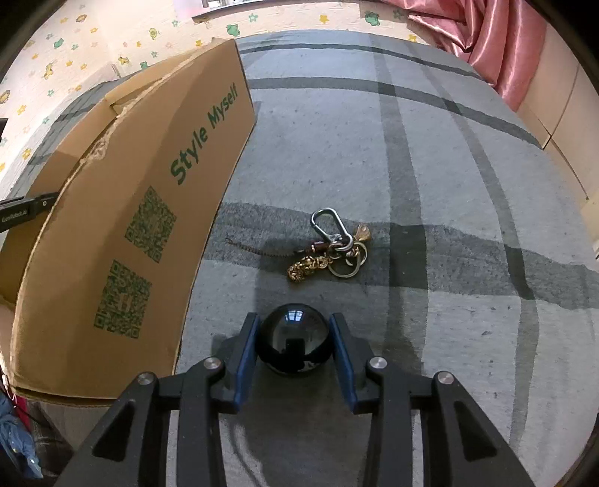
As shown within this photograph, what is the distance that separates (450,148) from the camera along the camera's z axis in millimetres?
198

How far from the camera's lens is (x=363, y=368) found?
0.242 feet

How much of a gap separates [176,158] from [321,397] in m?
0.165

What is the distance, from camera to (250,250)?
0.163 meters

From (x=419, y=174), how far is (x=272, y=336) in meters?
0.188

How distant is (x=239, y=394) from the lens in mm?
66

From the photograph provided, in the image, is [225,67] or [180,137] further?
[225,67]

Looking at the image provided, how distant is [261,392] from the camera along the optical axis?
4.68 inches

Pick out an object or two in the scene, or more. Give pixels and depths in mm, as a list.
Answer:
- black ball (294,339): 97 mm
- keychain (329,249): 154 mm

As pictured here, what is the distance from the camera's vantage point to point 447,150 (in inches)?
7.70

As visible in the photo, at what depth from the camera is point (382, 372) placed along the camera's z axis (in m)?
0.069

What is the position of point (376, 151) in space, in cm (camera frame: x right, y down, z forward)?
(7.9, -10.6, 19.8)

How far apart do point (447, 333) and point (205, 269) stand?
0.173 meters

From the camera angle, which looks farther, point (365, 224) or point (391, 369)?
point (365, 224)

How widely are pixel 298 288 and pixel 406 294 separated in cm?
7.2

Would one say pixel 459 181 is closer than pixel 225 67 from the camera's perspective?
No

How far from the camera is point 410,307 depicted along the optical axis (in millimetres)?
132

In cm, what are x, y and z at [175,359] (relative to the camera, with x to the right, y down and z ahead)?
(-8.1, 6.7, 13.0)
